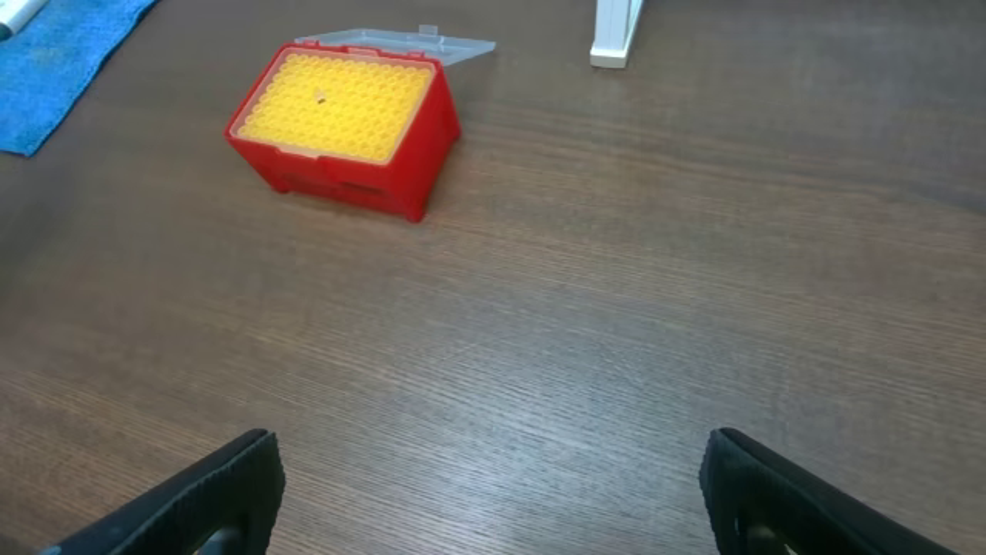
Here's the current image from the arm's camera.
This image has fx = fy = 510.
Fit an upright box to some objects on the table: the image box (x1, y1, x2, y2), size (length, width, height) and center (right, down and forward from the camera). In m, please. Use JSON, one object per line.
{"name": "red pipette tip box", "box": [223, 43, 461, 222], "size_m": [0.124, 0.087, 0.058], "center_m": [-0.094, -0.095, 0.336]}

